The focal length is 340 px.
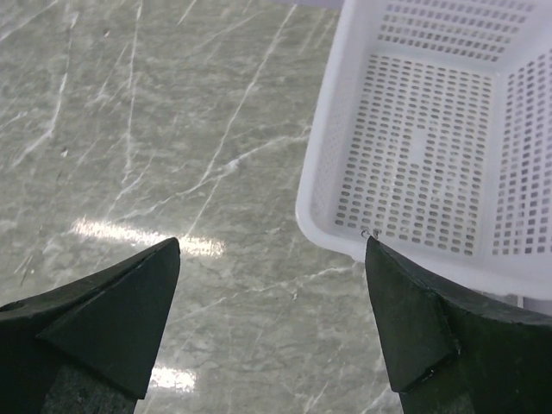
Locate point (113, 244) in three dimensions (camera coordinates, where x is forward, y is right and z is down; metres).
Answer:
(0.426, -0.214, 0.050)

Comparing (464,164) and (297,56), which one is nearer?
(464,164)

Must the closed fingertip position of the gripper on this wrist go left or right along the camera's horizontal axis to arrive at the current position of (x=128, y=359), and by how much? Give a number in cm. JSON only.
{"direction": "left", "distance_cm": 4.2}

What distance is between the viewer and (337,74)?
0.360 metres

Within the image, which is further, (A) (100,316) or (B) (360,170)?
(B) (360,170)

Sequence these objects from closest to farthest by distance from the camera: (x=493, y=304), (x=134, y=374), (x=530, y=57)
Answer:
(x=493, y=304) < (x=134, y=374) < (x=530, y=57)

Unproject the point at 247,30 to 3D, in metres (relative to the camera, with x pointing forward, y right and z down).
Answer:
(0.501, -0.052, -0.260)

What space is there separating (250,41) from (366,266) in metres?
0.447

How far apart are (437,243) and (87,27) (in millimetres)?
590

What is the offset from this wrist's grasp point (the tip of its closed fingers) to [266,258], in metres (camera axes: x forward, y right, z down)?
(0.267, -0.014, 0.047)

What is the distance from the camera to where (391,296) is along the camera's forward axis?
11.4 cm

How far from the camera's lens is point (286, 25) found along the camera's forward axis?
502mm

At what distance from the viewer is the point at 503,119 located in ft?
1.458

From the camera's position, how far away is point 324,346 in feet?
1.277

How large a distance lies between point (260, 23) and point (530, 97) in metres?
0.375

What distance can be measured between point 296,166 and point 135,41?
0.312 meters

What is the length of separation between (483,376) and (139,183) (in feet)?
1.474

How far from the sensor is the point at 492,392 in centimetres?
6.3

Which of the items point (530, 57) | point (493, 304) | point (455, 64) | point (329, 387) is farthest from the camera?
point (455, 64)

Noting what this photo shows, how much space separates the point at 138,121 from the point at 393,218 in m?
0.367

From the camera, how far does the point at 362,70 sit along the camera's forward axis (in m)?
0.475

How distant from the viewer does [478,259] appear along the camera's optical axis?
0.403 meters

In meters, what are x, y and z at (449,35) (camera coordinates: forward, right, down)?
(0.445, 0.221, -0.225)

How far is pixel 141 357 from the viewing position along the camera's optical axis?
0.366ft

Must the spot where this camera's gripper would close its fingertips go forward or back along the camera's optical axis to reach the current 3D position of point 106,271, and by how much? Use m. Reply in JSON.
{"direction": "back", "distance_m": 0.044}

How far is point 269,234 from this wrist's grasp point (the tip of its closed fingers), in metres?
0.275
